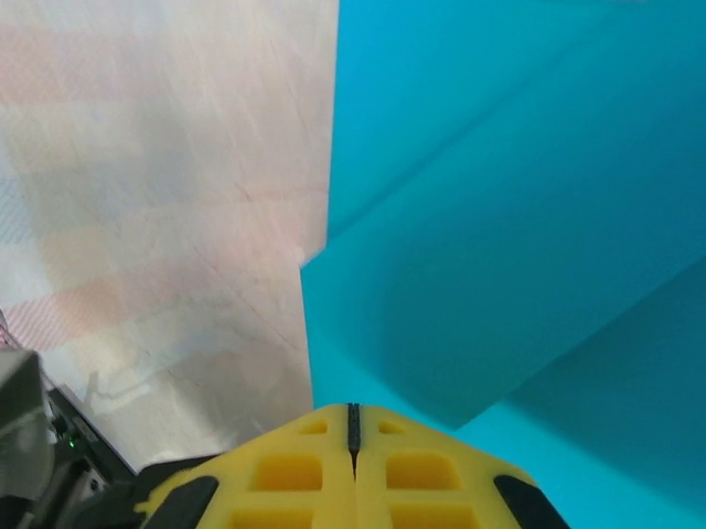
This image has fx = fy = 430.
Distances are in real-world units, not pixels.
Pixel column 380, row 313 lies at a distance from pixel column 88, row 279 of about 23.1 centimeters.
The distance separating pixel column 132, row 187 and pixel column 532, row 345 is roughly 17.0 centimeters.
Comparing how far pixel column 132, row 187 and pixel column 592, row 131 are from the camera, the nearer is pixel column 592, row 131.
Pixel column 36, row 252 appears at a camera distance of 33.1 centimeters.
